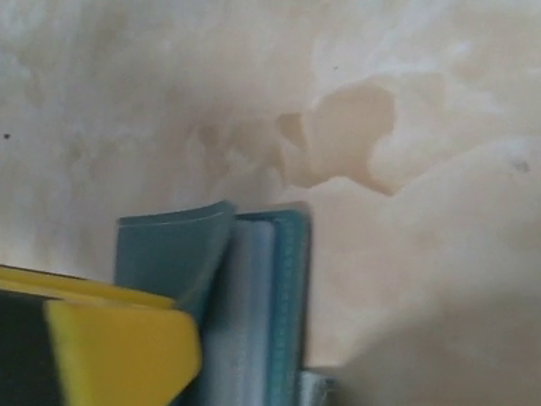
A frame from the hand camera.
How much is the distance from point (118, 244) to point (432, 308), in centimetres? 12.0 centimetres
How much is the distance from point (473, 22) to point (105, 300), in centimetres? 10.7 centimetres
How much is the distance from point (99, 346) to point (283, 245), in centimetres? 5.4 centimetres
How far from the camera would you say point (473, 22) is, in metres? 0.117 metres
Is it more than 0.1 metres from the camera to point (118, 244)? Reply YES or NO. YES
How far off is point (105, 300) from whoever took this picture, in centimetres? 13.5 centimetres
